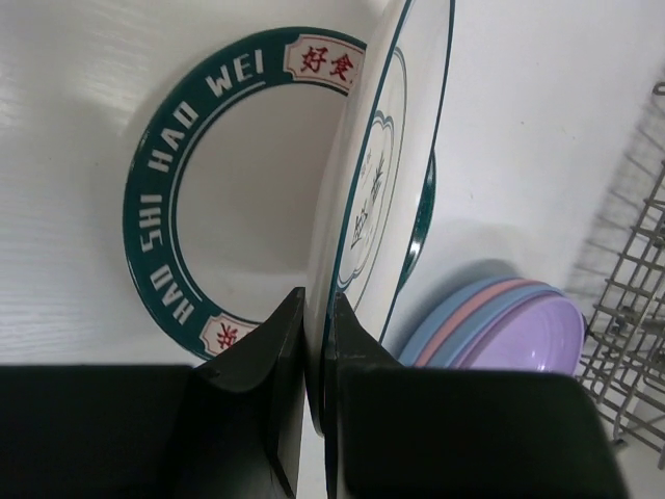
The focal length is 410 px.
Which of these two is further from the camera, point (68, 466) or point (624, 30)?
point (624, 30)

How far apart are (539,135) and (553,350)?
0.196 metres

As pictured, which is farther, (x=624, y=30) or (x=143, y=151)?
(x=624, y=30)

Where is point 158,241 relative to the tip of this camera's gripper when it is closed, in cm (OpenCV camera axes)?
(-7.1, -2.2, 3.0)

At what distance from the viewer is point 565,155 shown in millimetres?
363

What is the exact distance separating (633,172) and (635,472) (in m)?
0.777

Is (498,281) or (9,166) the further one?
(498,281)

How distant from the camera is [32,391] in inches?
1.28

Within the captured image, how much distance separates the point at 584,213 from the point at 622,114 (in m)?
0.100

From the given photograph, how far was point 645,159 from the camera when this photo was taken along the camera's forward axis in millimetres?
453

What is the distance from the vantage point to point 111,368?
34 mm

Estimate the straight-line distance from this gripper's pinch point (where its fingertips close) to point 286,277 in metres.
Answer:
0.091

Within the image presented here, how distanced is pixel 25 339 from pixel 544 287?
1.060 feet

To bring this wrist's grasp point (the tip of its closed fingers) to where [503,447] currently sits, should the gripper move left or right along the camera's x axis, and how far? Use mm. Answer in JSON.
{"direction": "right", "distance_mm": 19}

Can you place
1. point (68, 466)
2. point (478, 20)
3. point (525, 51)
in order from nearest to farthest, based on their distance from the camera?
1. point (68, 466)
2. point (478, 20)
3. point (525, 51)

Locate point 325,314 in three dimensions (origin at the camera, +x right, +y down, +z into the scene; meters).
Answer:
(-0.002, 0.017, 0.112)

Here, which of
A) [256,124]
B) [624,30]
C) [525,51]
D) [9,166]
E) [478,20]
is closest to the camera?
[9,166]

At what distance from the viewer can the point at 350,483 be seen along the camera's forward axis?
0.094ft

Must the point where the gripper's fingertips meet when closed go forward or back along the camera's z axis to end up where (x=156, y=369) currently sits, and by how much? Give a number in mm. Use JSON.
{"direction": "back", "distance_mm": 115}

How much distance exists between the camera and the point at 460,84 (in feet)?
0.863

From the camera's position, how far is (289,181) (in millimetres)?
218

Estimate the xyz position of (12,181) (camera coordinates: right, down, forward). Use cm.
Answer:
(-12.1, -2.7, 15.3)

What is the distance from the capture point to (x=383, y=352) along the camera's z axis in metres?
0.089

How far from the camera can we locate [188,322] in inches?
7.81

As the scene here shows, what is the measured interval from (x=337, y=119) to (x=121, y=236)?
0.404 ft

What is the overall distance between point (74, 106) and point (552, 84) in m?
0.325

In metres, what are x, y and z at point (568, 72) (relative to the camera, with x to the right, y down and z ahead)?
(0.189, -0.145, 0.323)
